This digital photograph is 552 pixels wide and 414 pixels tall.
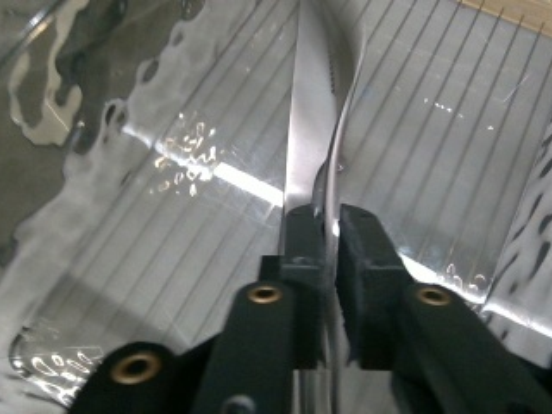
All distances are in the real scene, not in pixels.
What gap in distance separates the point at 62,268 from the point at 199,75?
101mm

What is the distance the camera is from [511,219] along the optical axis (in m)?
0.148

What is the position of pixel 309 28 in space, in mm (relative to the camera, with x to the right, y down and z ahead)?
(16, -84, 175)

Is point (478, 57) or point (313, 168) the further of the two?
point (478, 57)

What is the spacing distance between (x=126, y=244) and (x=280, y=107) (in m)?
0.087

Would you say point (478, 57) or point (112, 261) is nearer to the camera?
point (112, 261)

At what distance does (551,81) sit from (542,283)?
0.357 feet

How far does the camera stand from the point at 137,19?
18.7 centimetres

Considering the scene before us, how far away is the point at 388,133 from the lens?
16.3 cm

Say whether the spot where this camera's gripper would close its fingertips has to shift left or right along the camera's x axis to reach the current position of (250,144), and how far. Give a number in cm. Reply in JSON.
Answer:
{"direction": "left", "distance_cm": 2.4}

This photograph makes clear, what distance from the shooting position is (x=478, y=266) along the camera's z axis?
143 mm

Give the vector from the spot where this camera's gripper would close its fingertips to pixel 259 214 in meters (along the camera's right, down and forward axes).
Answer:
(-0.019, -0.003, 0.042)

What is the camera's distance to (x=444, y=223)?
150 mm

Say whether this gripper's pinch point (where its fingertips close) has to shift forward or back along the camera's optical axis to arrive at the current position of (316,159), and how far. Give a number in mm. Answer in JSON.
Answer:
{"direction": "forward", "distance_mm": 41}

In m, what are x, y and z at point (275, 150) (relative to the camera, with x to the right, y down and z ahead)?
(0.000, -0.024, 0.162)

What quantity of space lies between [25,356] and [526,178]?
210 millimetres

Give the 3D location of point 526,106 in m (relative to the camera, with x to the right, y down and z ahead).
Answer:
(0.113, -0.046, 0.164)

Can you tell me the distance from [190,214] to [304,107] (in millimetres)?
67

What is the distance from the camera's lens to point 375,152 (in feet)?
0.528

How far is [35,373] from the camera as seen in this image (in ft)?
0.457

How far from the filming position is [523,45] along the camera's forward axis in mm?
174

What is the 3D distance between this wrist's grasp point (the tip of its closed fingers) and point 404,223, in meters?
0.055

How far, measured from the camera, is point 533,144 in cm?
15.8

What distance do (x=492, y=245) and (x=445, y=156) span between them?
0.042 m
